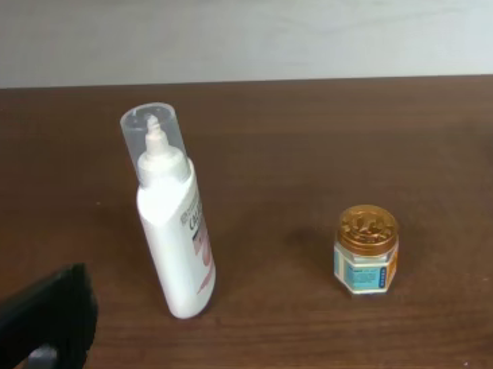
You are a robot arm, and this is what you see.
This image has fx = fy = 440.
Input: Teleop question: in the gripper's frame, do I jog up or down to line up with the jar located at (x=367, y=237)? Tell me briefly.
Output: The gripper should go down.
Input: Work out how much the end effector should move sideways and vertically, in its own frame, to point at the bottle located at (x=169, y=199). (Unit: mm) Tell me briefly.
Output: You'd move 77 mm left and 68 mm down.
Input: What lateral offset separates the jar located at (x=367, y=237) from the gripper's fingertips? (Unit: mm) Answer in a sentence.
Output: Centering the tool tip on the jar located at (x=367, y=237) calls for a sideways translation of 37 mm right.
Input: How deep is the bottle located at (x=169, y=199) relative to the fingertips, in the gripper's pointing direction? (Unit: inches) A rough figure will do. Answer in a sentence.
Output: Moving straight along its axis, the tool tip reaches the level of the bottle located at (x=169, y=199) after 5 in.
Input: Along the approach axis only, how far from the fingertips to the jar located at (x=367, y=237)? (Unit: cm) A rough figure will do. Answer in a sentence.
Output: Depth-wise, along the approach, the jar located at (x=367, y=237) lies in front of the fingers by 15 cm.
